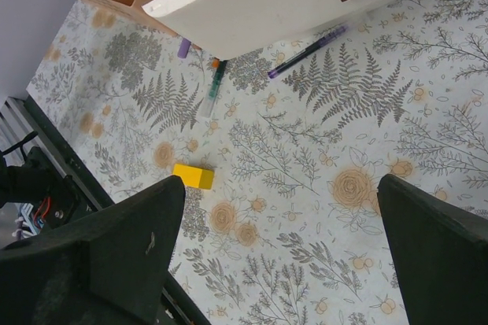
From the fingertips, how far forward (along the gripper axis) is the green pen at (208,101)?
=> about 273 mm
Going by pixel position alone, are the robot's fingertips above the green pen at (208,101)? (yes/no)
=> no
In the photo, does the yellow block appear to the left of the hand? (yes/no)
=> yes
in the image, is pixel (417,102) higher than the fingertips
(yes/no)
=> yes
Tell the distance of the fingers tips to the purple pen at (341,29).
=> about 316 mm
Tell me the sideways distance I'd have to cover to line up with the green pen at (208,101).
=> left: 105 mm
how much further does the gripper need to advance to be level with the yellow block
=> about 162 mm
